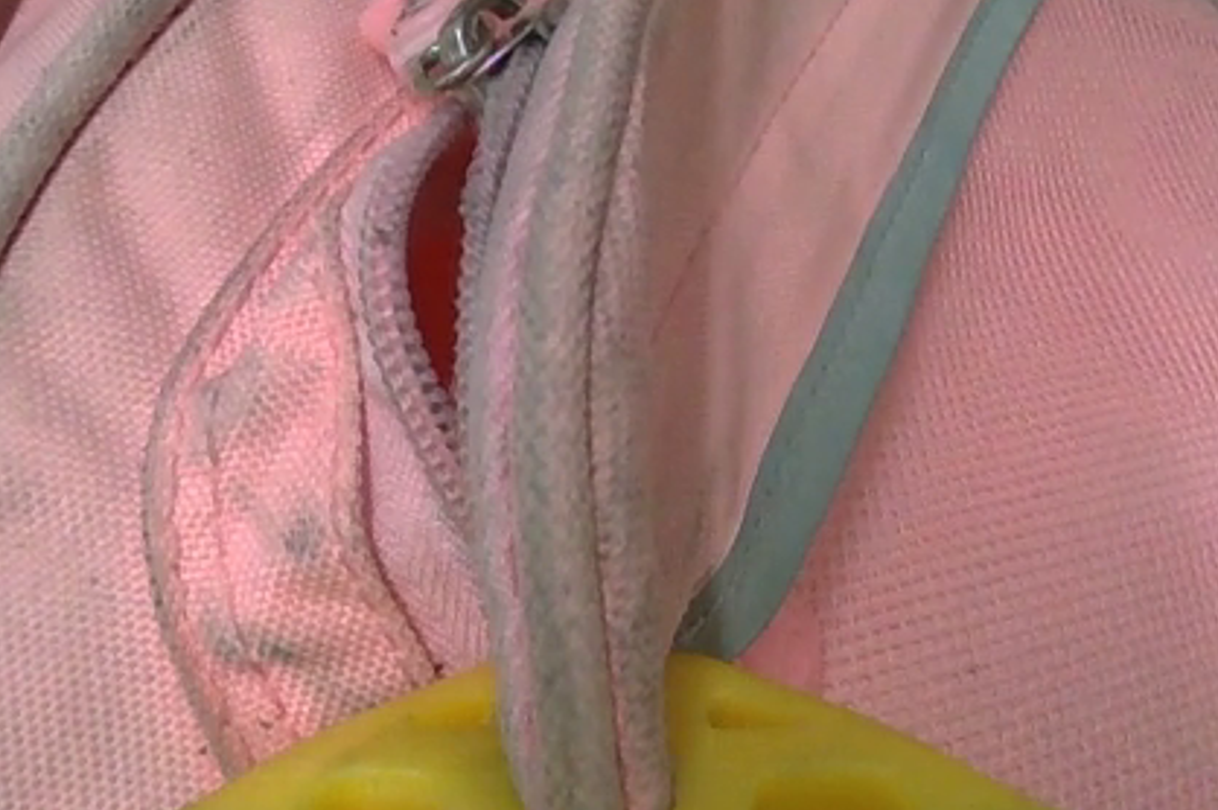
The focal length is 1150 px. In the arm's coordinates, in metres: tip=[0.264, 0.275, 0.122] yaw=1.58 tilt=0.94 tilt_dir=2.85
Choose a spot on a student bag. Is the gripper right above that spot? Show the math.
Student bag: at (1097, 467)
Spot straight below the gripper: (553, 733)
Gap right in the image ≈ 0.078 m
Gap up in the image ≈ 0.033 m
Image right, in the arm's axes = (cos(yaw), sin(yaw)) = (cos(1.58), sin(1.58)) = (-0.009, 1.000)
Image up, in the arm's axes = (-sin(yaw), cos(yaw)) = (-1.000, -0.009)
Move = gap right × image right + gap up × image up = 0.078 × (-0.009, 1.000) + 0.033 × (-1.000, -0.009) = (-0.034, 0.078) m
New position = tip + move = (0.264, 0.275) + (-0.034, 0.078) = (0.230, 0.353) m
Distance to move = √((-0.034)² + 0.078²) = 0.085 m
Lined up (within 0.02 m)? 0.085 ≥ 0.02, so no
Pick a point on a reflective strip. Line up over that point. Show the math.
Reflective strip: at (893, 289)
Spot straight below the gripper: (553, 733)
Gap right in the image ≈ 0.043 m
Gap up in the image ≈ 0.050 m
Image right, in the arm's axes = (cos(yaw), sin(yaw)) = (cos(1.58), sin(1.58)) = (-0.009, 1.000)
Image up, in the arm's axes = (-sin(yaw), cos(yaw)) = (-1.000, -0.009)
Move = gap right × image right + gap up × image up = 0.043 × (-0.009, 1.000) + 0.050 × (-1.000, -0.009) = (-0.050, 0.043) m
New position = tip + move = (0.264, 0.275) + (-0.050, 0.043) = (0.214, 0.318) m
Distance to move = √((-0.050)² + 0.043²) = 0.066 m
Already lined up (within 0.02 m)? 0.066 ≥ 0.02, so no
